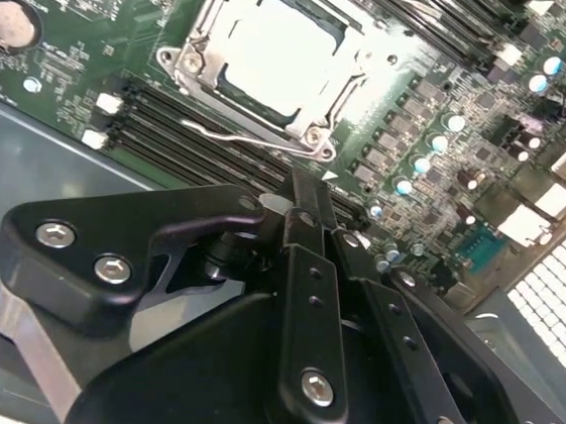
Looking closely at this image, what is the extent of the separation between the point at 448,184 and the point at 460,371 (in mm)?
151

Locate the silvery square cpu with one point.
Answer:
(275, 51)

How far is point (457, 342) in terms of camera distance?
100mm

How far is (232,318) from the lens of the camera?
78 millimetres

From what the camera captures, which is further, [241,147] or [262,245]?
[241,147]

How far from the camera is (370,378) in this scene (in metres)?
0.079

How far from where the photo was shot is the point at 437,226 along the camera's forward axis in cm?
24.1

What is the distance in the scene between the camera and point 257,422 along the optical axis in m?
0.060

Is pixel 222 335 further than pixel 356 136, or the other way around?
pixel 356 136

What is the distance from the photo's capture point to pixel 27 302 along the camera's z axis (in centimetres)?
6.7

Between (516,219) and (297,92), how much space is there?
5.10 inches

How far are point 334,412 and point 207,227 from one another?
53 millimetres

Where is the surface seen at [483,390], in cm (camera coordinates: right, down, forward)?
(4.6, 4.0, 9.1)

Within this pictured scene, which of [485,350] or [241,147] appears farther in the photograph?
[241,147]

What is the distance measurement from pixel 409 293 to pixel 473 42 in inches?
5.53

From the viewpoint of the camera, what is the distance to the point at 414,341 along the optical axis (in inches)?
3.37

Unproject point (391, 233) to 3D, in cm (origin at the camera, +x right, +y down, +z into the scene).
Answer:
(6.6, 1.3, 24.2)

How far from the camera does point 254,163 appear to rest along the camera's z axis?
0.219m
